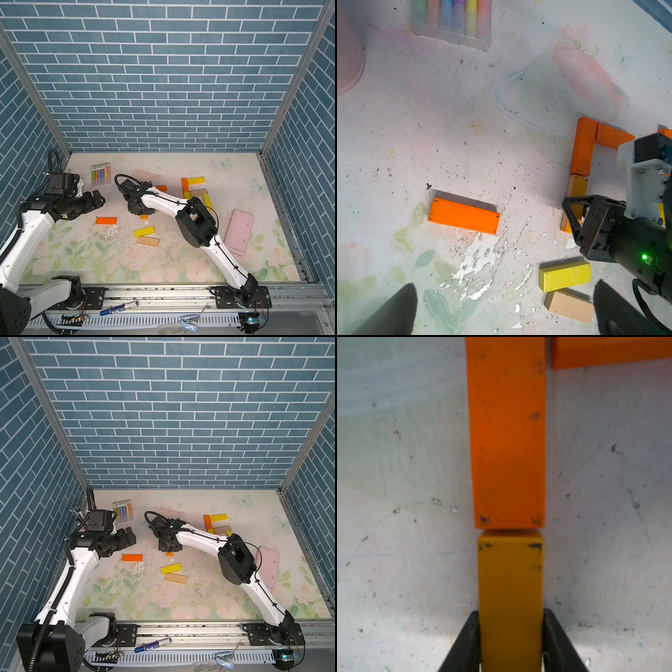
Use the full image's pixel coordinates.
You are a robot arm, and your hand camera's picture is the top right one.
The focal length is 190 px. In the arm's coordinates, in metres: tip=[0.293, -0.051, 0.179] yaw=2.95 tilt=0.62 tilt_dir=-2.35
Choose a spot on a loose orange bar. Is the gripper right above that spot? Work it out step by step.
Loose orange bar: at (464, 216)
Spot straight below the gripper: (460, 225)
Error right in the picture ≈ 0.005 m
Error up in the picture ≈ 0.010 m
Picture right, in the arm's axes = (cos(yaw), sin(yaw)) = (cos(2.95), sin(2.95)) = (-0.982, 0.190)
Picture up, in the arm's axes = (-sin(yaw), cos(yaw)) = (-0.190, -0.982)
Move = error right × picture right + error up × picture up = 0.005 × (-0.982, 0.190) + 0.010 × (-0.190, -0.982) = (-0.007, -0.009) m
Goal = tip + move = (0.293, -0.051) + (-0.007, -0.009) = (0.286, -0.060) m
Length of the move = √((-0.007)² + (-0.009)²) = 0.011 m
Lined up (within 0.02 m)? 0.011 < 0.02, so yes
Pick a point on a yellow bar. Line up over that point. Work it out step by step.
Yellow bar: at (564, 275)
Spot straight below the gripper: (460, 225)
Error right in the picture ≈ 0.159 m
Error up in the picture ≈ -0.084 m
Picture right, in the arm's axes = (cos(yaw), sin(yaw)) = (cos(2.95), sin(2.95)) = (-0.982, 0.190)
Picture up, in the arm's axes = (-sin(yaw), cos(yaw)) = (-0.190, -0.982)
Move = error right × picture right + error up × picture up = 0.159 × (-0.982, 0.190) + (-0.084) × (-0.190, -0.982) = (-0.140, 0.113) m
Goal = tip + move = (0.293, -0.051) + (-0.140, 0.113) = (0.153, 0.062) m
Length of the move = √((-0.140)² + 0.113²) = 0.180 m
Lined up already (within 0.02 m)? 0.180 ≥ 0.02, so no
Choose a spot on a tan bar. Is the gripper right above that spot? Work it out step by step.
Tan bar: at (568, 306)
Spot straight below the gripper: (460, 225)
Error right in the picture ≈ 0.168 m
Error up in the picture ≈ -0.128 m
Picture right, in the arm's axes = (cos(yaw), sin(yaw)) = (cos(2.95), sin(2.95)) = (-0.982, 0.190)
Picture up, in the arm's axes = (-sin(yaw), cos(yaw)) = (-0.190, -0.982)
Move = error right × picture right + error up × picture up = 0.168 × (-0.982, 0.190) + (-0.128) × (-0.190, -0.982) = (-0.141, 0.158) m
Goal = tip + move = (0.293, -0.051) + (-0.141, 0.158) = (0.152, 0.107) m
Length of the move = √((-0.141)² + 0.158²) = 0.212 m
Lined up (within 0.02 m)? 0.212 ≥ 0.02, so no
